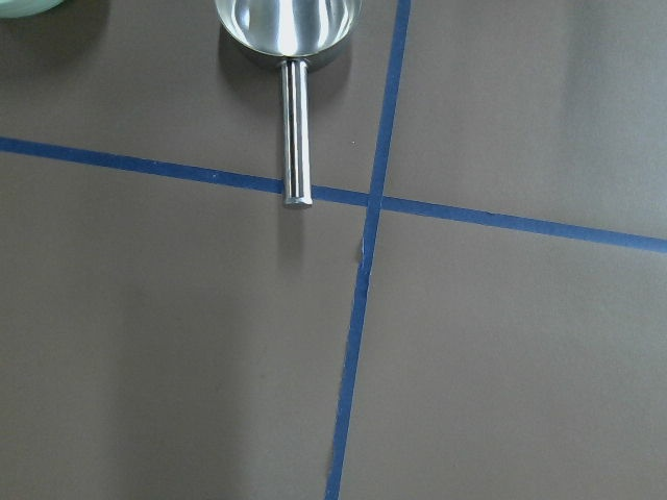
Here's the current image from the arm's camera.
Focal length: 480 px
How long would a straight line from the spot at [621, 64] to the spot at [136, 321] be? Report lengths in cm. Digits only. 42.0
From where this photo was taken, how far away is the spot at [183, 223]? Report lengths in cm. Digits only. 35.0
What's the depth to the spot at [627, 320]? Report lengths in cm. Digits only. 37.6
Are the camera and the spot at [427, 406] separated by more than 20 centimetres? Return a boolean. true
